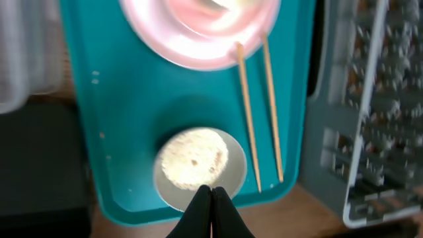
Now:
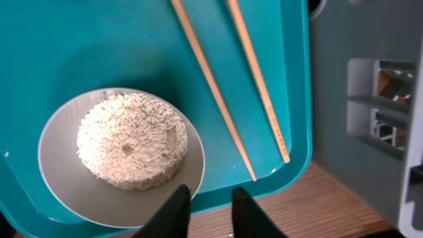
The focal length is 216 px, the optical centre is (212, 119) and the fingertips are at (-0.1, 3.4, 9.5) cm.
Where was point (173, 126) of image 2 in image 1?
[221, 151]
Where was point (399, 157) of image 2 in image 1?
[345, 181]
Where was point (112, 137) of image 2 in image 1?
[186, 153]
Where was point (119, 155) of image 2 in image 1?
[188, 165]
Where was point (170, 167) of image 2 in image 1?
[214, 177]
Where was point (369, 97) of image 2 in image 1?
[333, 148]
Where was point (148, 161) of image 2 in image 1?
[203, 171]
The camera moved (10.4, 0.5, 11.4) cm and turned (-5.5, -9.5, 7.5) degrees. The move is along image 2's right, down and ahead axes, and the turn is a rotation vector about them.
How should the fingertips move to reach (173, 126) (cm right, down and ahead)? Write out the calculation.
Match in image 1: (221, 151)
Lens distortion: small
With the camera's turn undone = (221, 151) rotated by (5.5, 9.5, -7.5) degrees = (260, 127)
Shift in x = 260 - 173 = 87 px
Pixels from centre = 260 - 212 = 48 px
Depth = (focal length * move right - pixels from centre * move ahead) / shift = (216 * 10.4 - 48 * 11.4) / 87 = (2246.4 - 547.2) / 87 = 1699.2 / 87 = 19.5 cm
Right of the camera = (x - centre x) * depth / focal length = (173 - 212) * 19.5 / 216 = -3.5 cm
Down from the camera = (y - centre y) * depth / focal length = (126 - 119) * 19.5 / 216 = 0.6 cm
Offset = (right, down, depth) - fingertips = (-3.5, 0.6, 19.5) - (-0.1, 3.4, 9.5) = (-3.4, -2.8, 10.0) cm
Would the fingertips close on that exact spot? no
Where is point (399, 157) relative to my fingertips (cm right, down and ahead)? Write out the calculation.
Match in image 1: (345, 181)
Lens distortion: small, but the parallax is too slight for a reliable depth
Depth by eye ≈ 13.7 cm
Right of the camera ≈ 12.1 cm
Down from the camera ≈ 2.4 cm
Offset = (right, down, depth) - fingertips = (12.1, 2.4, 13.7) - (-0.1, 3.4, 9.5) = (12.2, -1.0, 4.2) cm
Would the fingertips close on that exact spot? no
